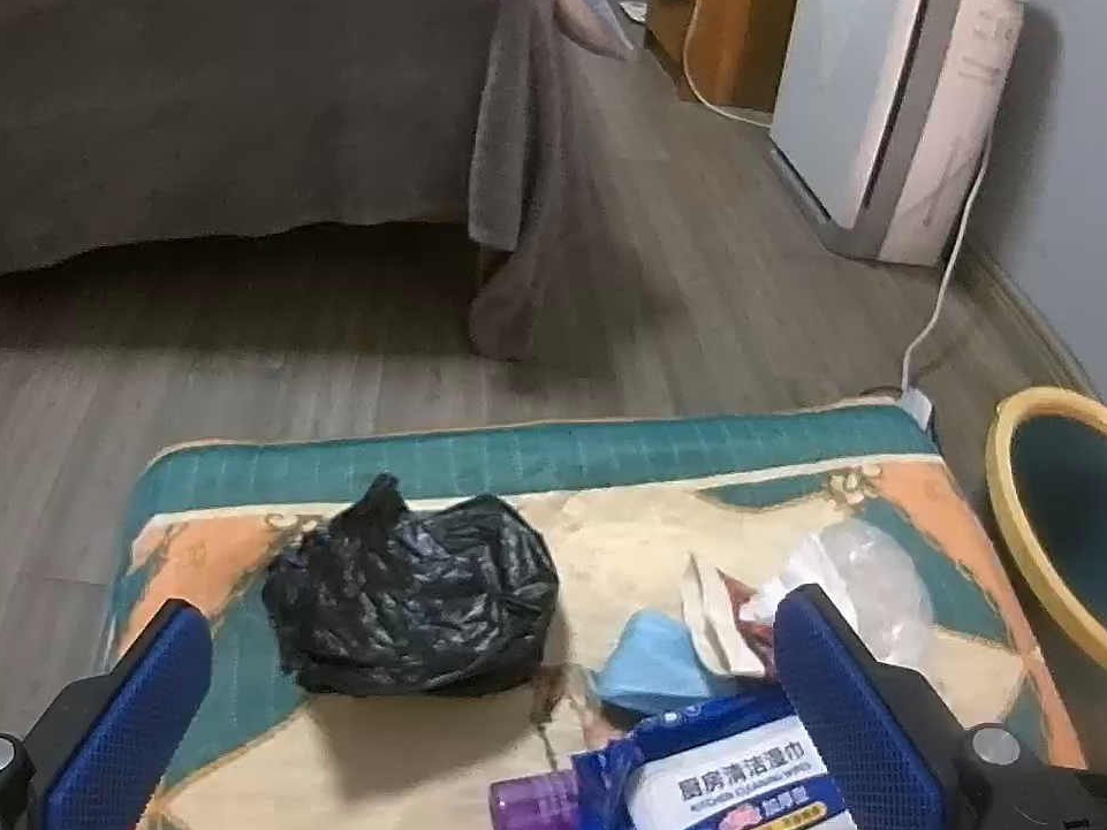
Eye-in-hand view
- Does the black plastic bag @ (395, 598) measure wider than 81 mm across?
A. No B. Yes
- B.
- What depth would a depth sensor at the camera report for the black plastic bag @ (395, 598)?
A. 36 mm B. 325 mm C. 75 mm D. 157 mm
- B.
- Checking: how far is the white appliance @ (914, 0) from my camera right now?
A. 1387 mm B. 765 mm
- B.
